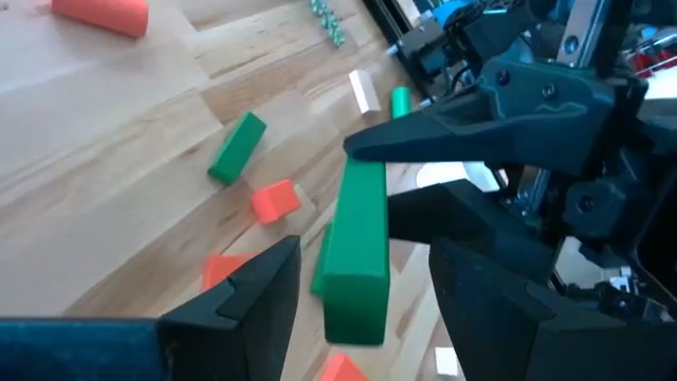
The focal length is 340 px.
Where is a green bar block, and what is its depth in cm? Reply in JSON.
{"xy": [245, 135], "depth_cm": 32.8}
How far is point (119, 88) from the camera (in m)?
0.277
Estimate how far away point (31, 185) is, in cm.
22.2
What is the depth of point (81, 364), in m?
0.035
